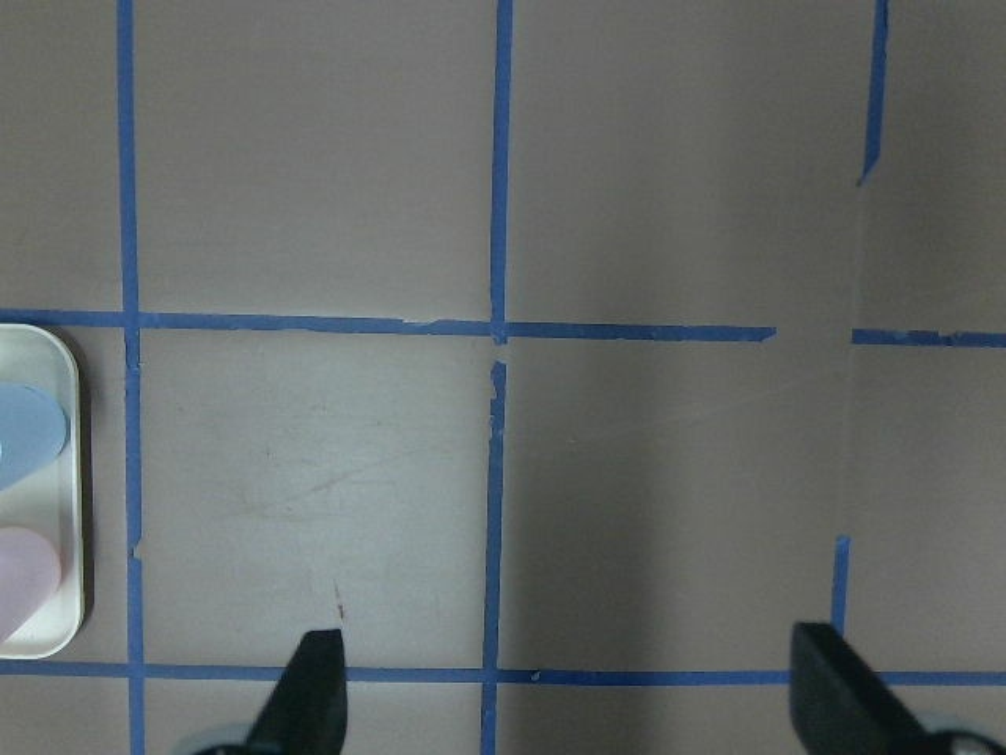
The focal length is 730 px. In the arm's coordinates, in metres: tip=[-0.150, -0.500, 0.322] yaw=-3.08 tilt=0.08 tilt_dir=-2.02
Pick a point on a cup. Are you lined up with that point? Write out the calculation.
Cup: at (33, 420)
Spot straight below the gripper: (512, 443)
Gap right in the image: about -0.292 m
Gap up in the image: about 0.027 m
Image right, in the arm's axes = (cos(yaw), sin(yaw)) = (cos(-3.08), sin(-3.08)) = (-0.998, -0.062)
Image up, in the arm's axes = (-sin(yaw), cos(yaw)) = (0.062, -0.998)
Move = gap right * image right + gap up * image up = -0.292 * (-0.998, -0.062) + 0.027 * (0.062, -0.998) = (0.293, -0.009) m
Goal = tip + move = (-0.150, -0.500) + (0.293, -0.009) = (0.143, -0.509) m
Distance to move = sqrt(0.293^2 + (-0.009)^2) = 0.293 m
Lined up (within 0.02 m)? 0.293 >= 0.02, so no
